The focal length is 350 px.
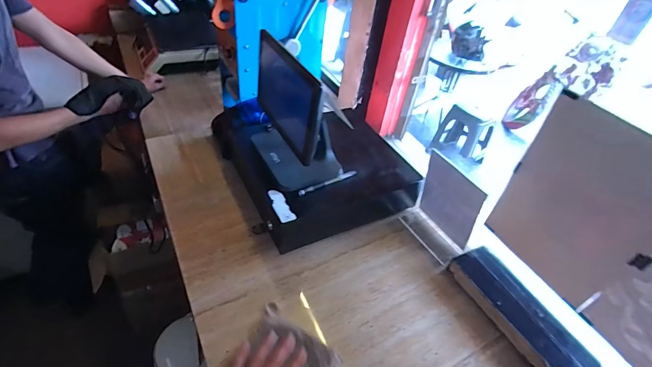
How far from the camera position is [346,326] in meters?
0.625

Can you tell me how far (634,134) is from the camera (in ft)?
1.443

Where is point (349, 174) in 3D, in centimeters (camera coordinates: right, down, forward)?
(5.2, -2.0, 76.7)

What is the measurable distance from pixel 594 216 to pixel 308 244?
0.490 meters

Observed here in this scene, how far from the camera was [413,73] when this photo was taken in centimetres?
257.2

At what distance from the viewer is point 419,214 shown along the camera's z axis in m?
0.852

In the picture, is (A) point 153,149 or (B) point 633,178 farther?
(A) point 153,149

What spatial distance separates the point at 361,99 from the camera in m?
2.773

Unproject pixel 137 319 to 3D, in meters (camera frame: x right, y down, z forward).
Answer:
(-0.757, 0.545, 1.403)

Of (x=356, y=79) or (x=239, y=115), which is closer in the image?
(x=239, y=115)

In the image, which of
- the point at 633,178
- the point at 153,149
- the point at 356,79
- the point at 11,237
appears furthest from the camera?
the point at 356,79

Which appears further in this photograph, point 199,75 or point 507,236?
point 199,75

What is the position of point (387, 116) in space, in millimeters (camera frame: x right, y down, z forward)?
(485, -525, 2742)

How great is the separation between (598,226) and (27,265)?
1863mm

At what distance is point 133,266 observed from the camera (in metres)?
1.284

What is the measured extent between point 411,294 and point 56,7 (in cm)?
189.2

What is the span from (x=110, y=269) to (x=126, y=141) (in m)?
0.465

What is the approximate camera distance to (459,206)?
714 millimetres

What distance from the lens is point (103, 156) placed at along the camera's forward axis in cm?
128.5

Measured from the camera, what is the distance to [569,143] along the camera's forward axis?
51.3 cm

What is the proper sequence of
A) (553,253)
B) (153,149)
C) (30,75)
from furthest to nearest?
(30,75)
(153,149)
(553,253)

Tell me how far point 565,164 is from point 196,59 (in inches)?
51.83

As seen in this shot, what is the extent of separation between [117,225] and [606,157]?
1.442 m
